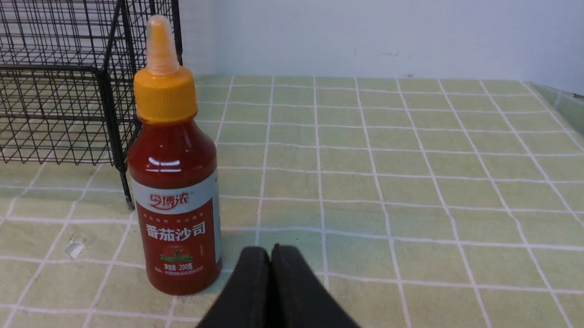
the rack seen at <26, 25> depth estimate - 56.6 centimeters
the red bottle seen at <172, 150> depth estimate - 26.5 centimeters
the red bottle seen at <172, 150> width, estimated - 5.0 centimeters
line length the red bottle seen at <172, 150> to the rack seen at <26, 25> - 40.4 centimeters
